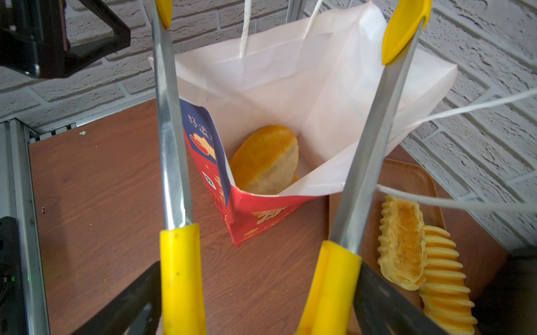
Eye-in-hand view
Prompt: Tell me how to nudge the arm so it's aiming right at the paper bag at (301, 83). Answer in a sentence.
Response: Move 4.9 cm right and 6.8 cm up.

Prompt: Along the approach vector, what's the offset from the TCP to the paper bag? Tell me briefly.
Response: 19.0 cm more.

